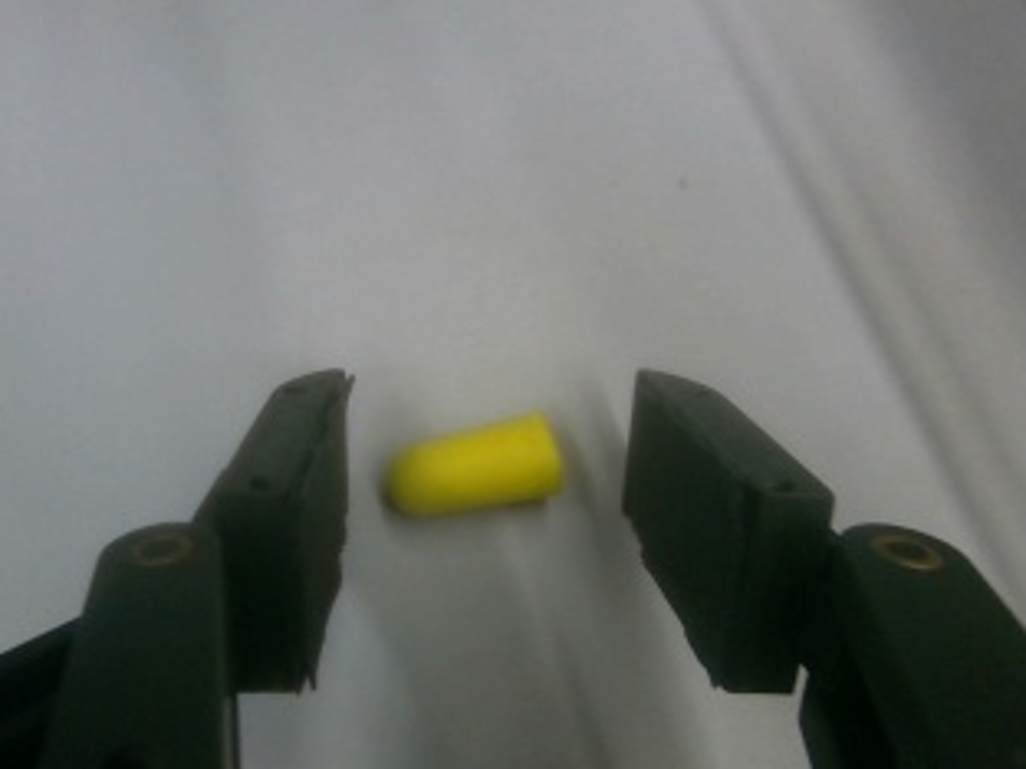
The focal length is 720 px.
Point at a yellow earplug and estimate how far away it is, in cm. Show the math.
Location: (488, 465)
Edges: (388, 494), (557, 452)
Apparent size = sqrt((557 - 388)^2 + (494 - 452)^2) = 174 px
True size ≈ 2.5 cm
Distance from the camera = focal length * true size / apparent size = 720 * 2.5 / 174 = 10.3 cm
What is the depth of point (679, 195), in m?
0.12
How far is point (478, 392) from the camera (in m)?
0.12
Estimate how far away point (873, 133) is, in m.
0.13
